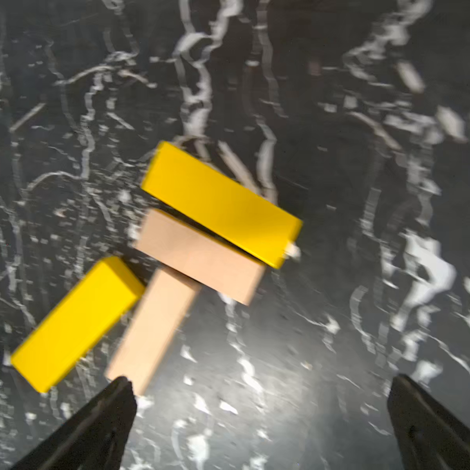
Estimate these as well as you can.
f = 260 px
Operator: What is the distance that the fingertips are from the tan bar @ (170, 240) in centimeters? Answer in JSON.
Robot: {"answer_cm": 10}
